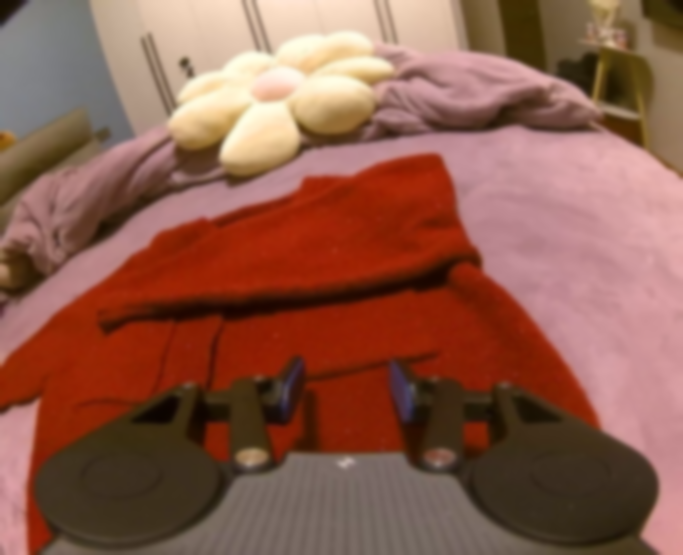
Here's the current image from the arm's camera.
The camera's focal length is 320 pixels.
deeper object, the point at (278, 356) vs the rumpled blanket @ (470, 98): rumpled blanket @ (470, 98)
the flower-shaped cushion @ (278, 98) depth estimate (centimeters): 59.0
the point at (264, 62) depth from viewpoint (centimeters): 65.3
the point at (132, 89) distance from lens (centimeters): 160.7
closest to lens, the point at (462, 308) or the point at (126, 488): point at (126, 488)
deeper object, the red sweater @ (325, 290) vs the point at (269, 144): point at (269, 144)
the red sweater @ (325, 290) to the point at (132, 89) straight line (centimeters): 255.6
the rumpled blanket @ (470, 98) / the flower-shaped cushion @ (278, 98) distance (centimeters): 39.8
